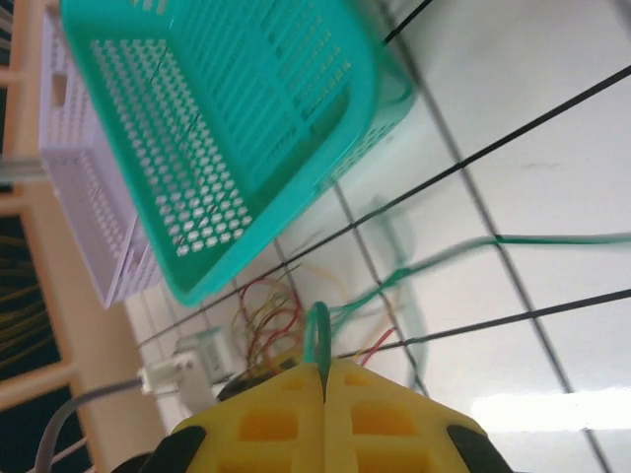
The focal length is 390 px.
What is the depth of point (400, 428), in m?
0.070
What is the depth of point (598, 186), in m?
0.197
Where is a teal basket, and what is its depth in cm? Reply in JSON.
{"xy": [238, 105], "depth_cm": 38.2}
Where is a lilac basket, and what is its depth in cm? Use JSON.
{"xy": [77, 158], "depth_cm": 68.4}
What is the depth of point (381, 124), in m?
0.231
